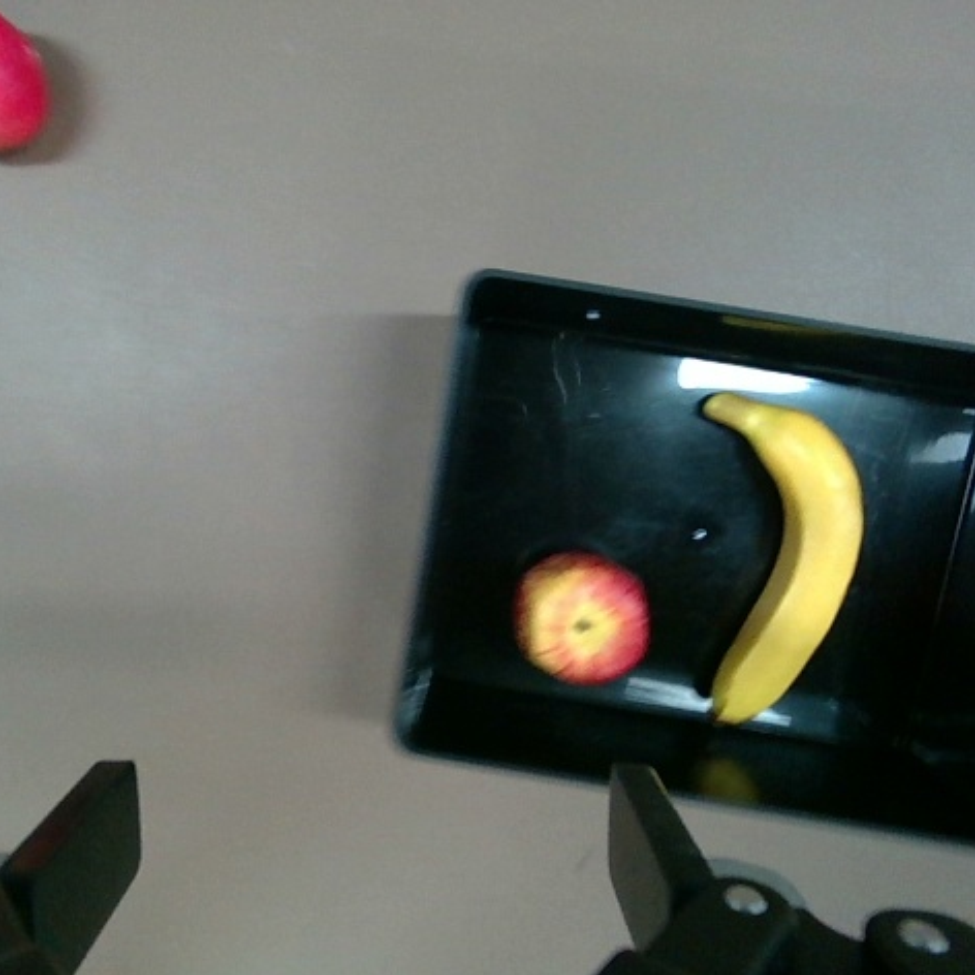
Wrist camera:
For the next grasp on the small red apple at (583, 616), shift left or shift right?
My answer: right.

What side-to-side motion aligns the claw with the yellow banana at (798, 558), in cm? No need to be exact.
Roughly 22 cm right.

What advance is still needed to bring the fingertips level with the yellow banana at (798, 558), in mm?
That'd be 277 mm.

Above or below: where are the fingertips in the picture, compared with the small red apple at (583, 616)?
The fingertips appear below the small red apple at (583, 616) in the picture.

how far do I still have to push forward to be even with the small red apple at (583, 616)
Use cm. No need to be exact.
26 cm from the fingertips.

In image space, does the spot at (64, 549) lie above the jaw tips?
Yes.

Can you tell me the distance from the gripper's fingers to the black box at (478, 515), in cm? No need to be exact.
Distance is 33 cm.

